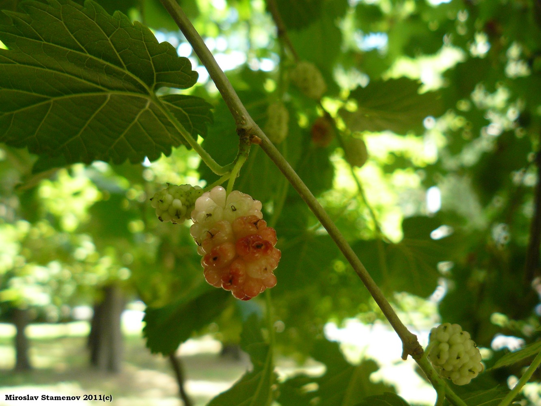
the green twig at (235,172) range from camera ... 111 mm
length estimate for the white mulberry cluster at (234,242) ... 22 mm
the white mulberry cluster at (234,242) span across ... 14 mm
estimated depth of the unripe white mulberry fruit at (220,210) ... 115 mm
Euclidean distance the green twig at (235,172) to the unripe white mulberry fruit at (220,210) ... 9 mm
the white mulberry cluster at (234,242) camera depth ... 114 mm
